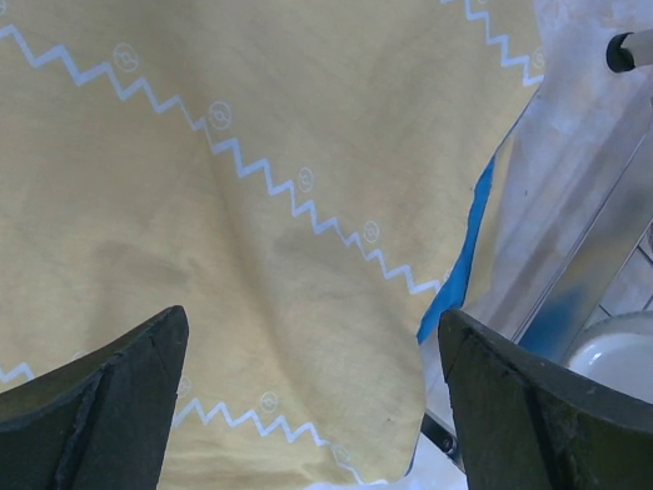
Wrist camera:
Could you work out the distance between the rack post seen at x=623, y=240 and the spot at pixel x=190, y=334? -> roughly 219 mm
Can you tell if the spot at pixel x=646, y=384 is closer to the camera than the rack post seen at x=623, y=240? -> yes
Which one's further back, the spot at pixel x=161, y=151 or the spot at pixel x=295, y=423? -> the spot at pixel x=295, y=423
Quick one: depth of the spot at pixel x=242, y=284? -> roughly 239 mm
What is the direct line distance between the spot at pixel x=295, y=423 and the spot at pixel x=189, y=459? -> roughly 59 mm
distance camera the spot at pixel x=189, y=459 -> roughly 234 mm
Depth estimate for the spot at pixel x=415, y=99, please. -> roughly 250 mm
